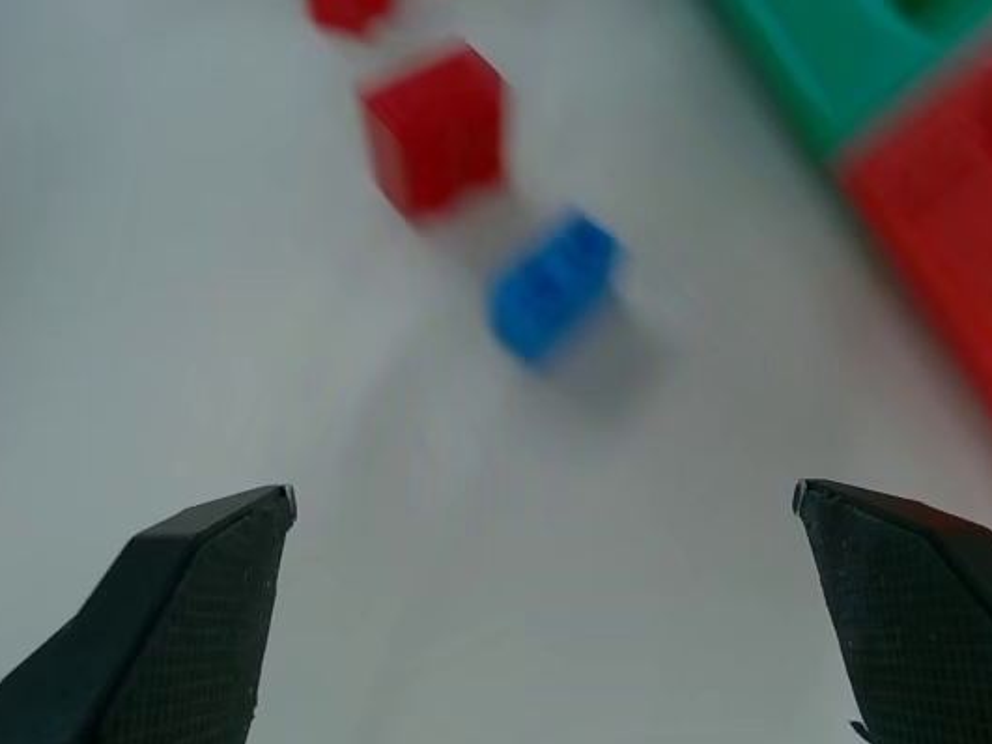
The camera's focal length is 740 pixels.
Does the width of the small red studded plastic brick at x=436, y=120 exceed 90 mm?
no
